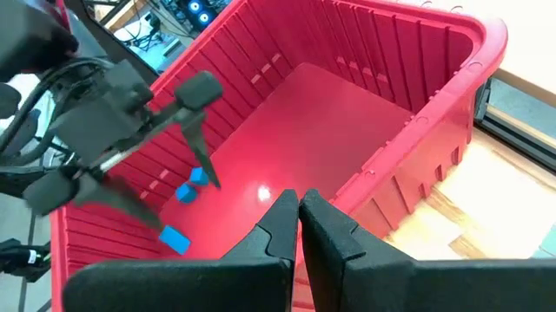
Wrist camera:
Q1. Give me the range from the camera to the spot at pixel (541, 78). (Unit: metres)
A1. 0.360 metres.

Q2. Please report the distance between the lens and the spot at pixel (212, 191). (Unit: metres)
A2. 0.509 metres.

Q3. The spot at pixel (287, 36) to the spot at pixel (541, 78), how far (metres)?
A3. 0.362 metres.

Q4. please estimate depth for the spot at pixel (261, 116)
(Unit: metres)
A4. 0.537 metres.

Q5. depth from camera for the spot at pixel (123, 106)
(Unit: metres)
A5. 0.192 metres.

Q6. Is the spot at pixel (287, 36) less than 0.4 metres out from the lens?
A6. No.

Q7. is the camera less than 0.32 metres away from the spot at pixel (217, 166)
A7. No.

